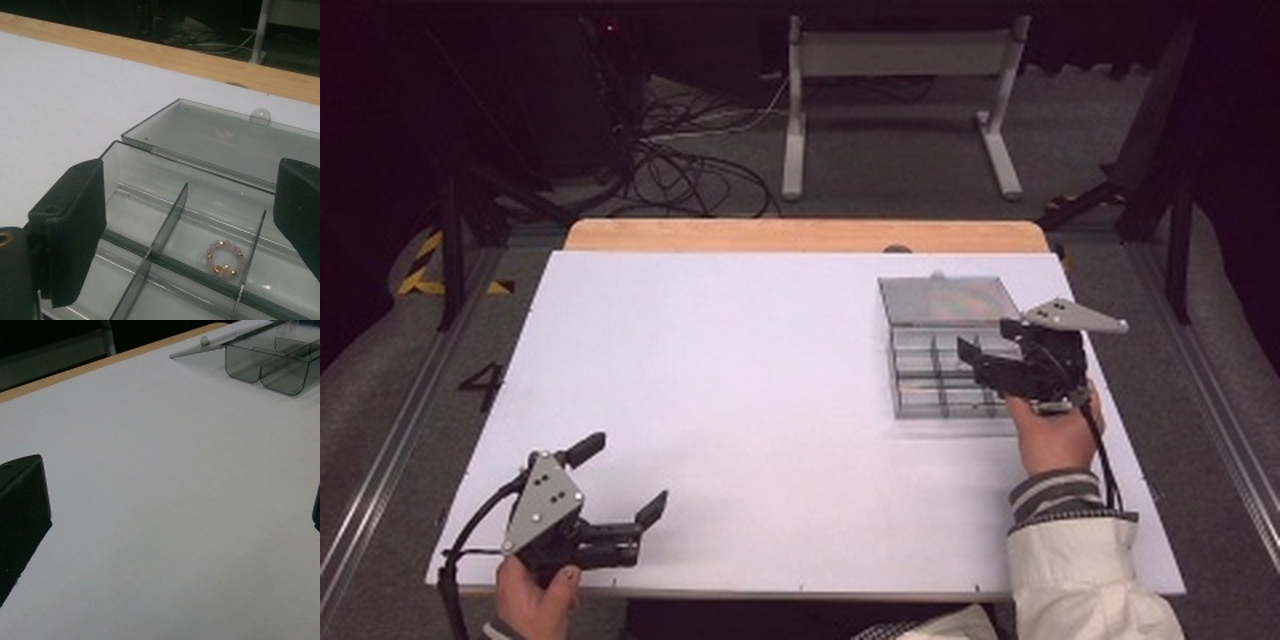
Note to self: check how much farther pixel <168, 15> is from the camera than pixel <19, 38>.
1. 147 cm
2. 208 cm
Answer: 1
whats closer to the camera the lid at <251, 143> or pixel <212, 243>
1. pixel <212, 243>
2. the lid at <251, 143>
Answer: 1
Is pixel <267, 119> nearer than 16 cm to the camera or not?
1. No
2. Yes
Answer: 1
Please identify which of pixel <140, 136> and pixel <316, 295> is nearest the camera.
1. pixel <140, 136>
2. pixel <316, 295>
Answer: 2
Please tell me the depth of pixel <198, 31> as seen from the camera.
1. 374 cm
2. 193 cm
Answer: 2
Please give distance of the lid at <251, 143> from pixel <198, 31>.
1. 369 cm
2. 187 cm
Answer: 2
For the log: distance between pixel <212, 243> and pixel <168, 15>?
1. 63 cm
2. 112 cm
3. 200 cm
4. 35 cm
Answer: 3
Between pixel <267, 119> and pixel <140, 136>, what's the distance?
1. 13 cm
2. 28 cm
3. 19 cm
Answer: 1
